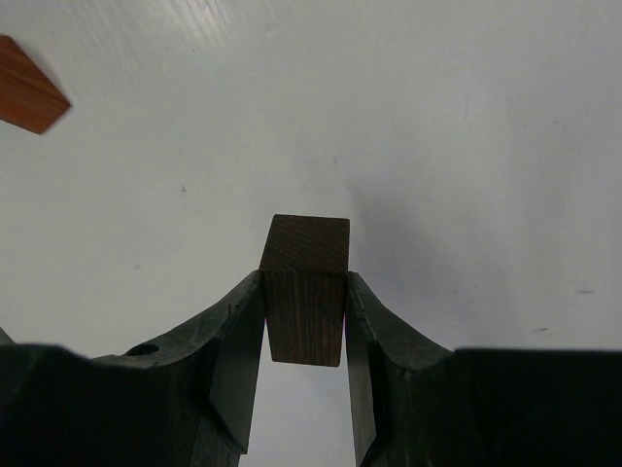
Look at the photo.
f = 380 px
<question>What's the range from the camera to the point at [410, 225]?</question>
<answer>21.9 cm</answer>
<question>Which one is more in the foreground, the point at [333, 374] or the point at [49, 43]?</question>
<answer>the point at [49, 43]</answer>
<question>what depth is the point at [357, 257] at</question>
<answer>23.1 cm</answer>
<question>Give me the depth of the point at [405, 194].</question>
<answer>21.0 cm</answer>
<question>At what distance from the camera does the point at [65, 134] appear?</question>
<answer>21.1 cm</answer>
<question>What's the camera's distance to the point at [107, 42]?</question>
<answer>18.7 cm</answer>
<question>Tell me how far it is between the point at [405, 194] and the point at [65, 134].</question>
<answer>19.2 cm</answer>
